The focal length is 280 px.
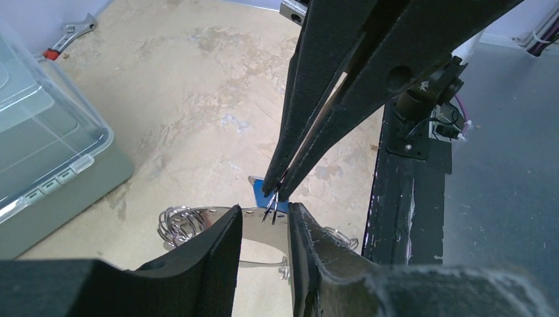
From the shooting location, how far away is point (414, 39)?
8.3 centimetres

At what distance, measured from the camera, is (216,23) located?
2.205 ft

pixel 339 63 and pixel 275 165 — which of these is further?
pixel 275 165

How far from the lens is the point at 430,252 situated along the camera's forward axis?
1.346 feet

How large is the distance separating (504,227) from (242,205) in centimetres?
40.7

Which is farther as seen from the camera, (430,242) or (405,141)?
(405,141)

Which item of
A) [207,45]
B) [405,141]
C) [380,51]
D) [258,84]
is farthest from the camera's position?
[207,45]

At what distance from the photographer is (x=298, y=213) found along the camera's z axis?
0.12 m

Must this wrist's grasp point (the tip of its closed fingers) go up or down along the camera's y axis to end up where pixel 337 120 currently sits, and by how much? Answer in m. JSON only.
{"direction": "up", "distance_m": 0.040}

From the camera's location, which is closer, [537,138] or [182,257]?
[182,257]

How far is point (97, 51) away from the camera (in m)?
0.62

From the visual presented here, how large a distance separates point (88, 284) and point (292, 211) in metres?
0.10

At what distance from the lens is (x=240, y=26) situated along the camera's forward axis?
66.9 centimetres

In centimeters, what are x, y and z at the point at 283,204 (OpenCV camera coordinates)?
(0.0, 2.3, 14.8)

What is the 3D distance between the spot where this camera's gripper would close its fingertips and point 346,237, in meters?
0.31

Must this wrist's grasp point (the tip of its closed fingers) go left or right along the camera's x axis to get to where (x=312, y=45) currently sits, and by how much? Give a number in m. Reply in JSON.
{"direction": "right", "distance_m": 0.018}

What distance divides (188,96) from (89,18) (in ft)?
1.18

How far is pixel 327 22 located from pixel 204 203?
0.41 metres

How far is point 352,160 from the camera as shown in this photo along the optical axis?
493mm

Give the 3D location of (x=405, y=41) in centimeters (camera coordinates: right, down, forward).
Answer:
(3.6, -3.6, 8.4)

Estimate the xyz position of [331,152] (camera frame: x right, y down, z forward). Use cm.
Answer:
(8.5, -1.5, 50.0)

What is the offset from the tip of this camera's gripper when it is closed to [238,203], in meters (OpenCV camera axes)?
(-0.065, 0.044, 0.305)

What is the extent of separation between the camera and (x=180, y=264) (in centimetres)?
7.1

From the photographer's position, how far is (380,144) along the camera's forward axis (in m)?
0.51

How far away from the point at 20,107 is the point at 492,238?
624mm

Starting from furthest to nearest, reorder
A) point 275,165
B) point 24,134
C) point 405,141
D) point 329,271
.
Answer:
point 405,141 > point 24,134 > point 275,165 > point 329,271

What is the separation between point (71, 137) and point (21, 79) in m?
0.08
